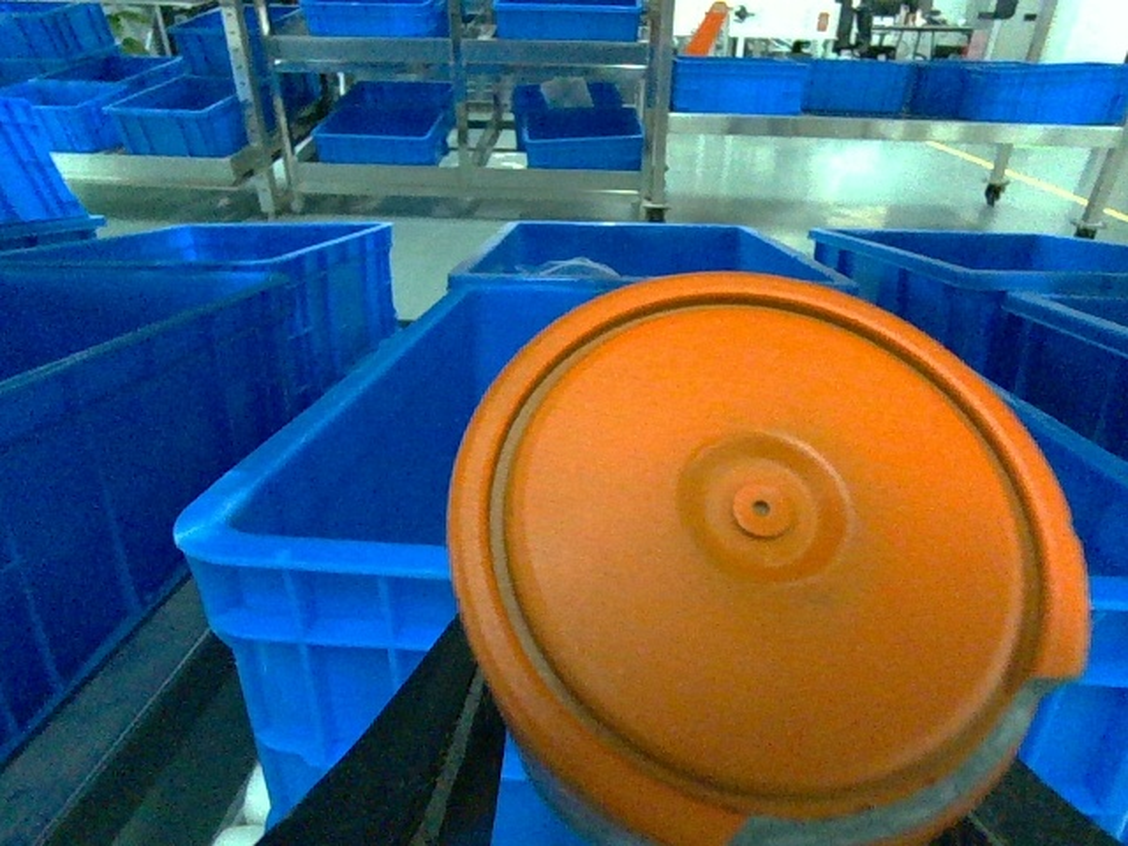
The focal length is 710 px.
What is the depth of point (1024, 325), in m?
0.58
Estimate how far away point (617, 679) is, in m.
0.06
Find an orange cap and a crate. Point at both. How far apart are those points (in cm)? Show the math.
Orange cap: pixel (852, 612), depth ≈ 6.1 cm
Crate: pixel (942, 281), depth ≈ 64.9 cm
Gap in the image plane ≈ 35.1 cm
Depth gap = 64.9 - 6.1 = 58.8 cm
Total distance = sqrt(gap in the image plane^2 + depth gap^2) = sqrt(35.1^2 + 58.8^2) = 68.5 cm
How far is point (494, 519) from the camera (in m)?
0.06
